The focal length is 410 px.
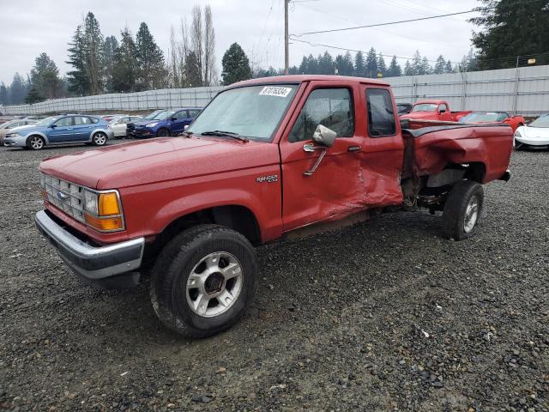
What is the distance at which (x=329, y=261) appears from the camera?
4789 mm

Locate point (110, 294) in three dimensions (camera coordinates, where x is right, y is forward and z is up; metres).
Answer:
(-1.62, 4.09, -0.88)

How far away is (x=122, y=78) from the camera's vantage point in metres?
68.2

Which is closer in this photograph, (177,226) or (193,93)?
(177,226)

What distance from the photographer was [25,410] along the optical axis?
2555 millimetres

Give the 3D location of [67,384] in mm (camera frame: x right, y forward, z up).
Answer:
(-1392, 2785, -1202)

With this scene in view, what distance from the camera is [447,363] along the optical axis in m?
2.96

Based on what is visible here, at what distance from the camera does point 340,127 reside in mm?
4129

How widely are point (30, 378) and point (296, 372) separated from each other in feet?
6.01

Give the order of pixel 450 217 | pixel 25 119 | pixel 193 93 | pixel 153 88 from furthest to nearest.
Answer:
pixel 153 88, pixel 193 93, pixel 25 119, pixel 450 217

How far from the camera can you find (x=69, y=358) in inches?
121

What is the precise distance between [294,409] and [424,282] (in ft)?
7.45

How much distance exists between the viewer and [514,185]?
9008mm

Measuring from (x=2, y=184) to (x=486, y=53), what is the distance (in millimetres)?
42716

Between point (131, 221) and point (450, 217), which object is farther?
point (450, 217)

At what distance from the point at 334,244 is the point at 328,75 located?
2.15 metres

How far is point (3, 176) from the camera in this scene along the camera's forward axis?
11094 mm

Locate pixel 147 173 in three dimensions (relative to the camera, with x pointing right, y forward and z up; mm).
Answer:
(-894, 2908, 226)

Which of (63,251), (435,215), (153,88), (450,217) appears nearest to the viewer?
(63,251)

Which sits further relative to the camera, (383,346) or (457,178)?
(457,178)

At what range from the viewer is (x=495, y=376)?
2.82 metres

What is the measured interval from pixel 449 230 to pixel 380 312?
228 centimetres

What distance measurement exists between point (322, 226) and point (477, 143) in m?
2.50
